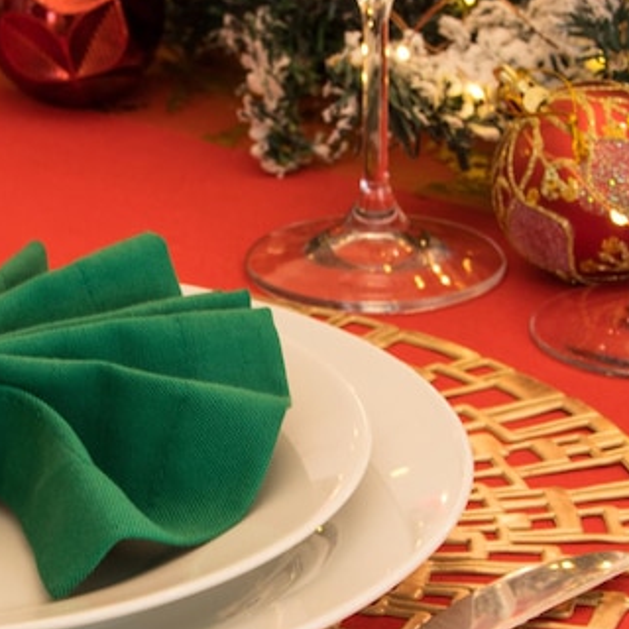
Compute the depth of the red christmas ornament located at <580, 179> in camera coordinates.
989 mm

